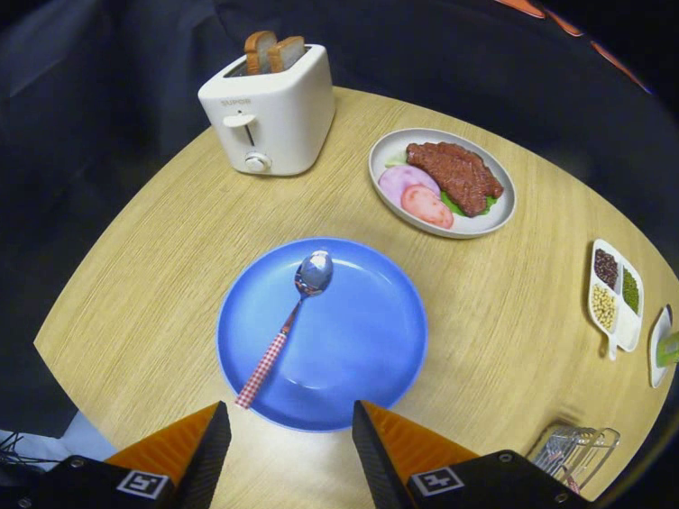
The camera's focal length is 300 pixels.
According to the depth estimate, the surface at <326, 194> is 15.2 inches from the camera.
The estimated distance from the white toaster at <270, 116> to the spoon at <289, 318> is 10.0 inches.
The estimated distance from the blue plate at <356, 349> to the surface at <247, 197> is 10.6 inches.
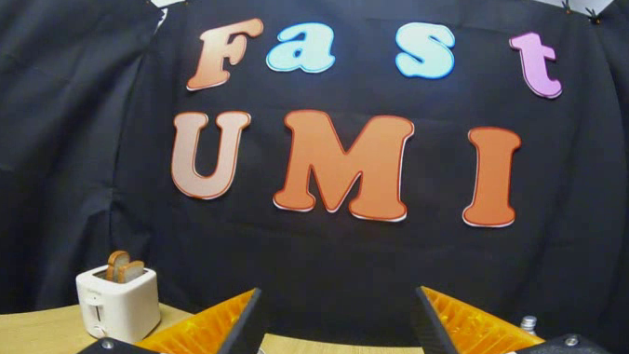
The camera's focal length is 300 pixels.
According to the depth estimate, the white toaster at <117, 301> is 17.6 inches from the camera.
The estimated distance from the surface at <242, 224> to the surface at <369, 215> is 14.7 inches.
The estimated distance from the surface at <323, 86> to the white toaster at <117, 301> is 32.7 inches.
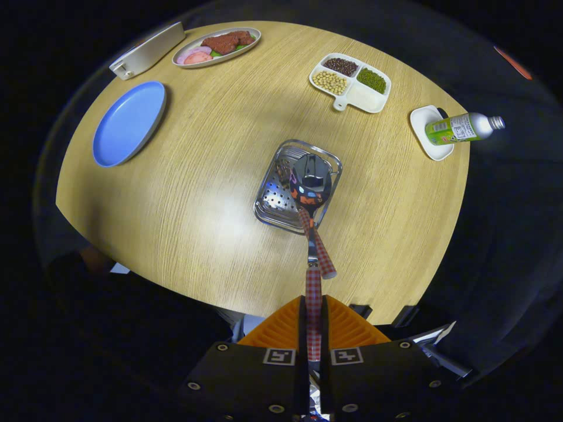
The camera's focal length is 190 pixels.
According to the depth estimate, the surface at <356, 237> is 12.4 inches from the camera.
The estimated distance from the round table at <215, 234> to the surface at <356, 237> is 9.5 inches.
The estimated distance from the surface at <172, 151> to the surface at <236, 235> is 7.9 inches.
